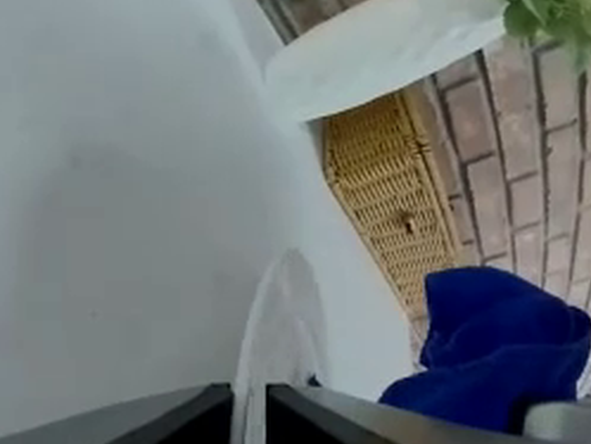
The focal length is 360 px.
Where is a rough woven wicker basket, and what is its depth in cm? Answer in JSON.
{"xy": [380, 169], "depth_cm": 31.4}
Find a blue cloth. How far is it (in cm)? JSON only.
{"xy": [485, 343], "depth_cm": 12.6}
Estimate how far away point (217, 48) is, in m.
0.237
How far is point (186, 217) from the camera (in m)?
0.168
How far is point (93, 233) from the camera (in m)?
0.124
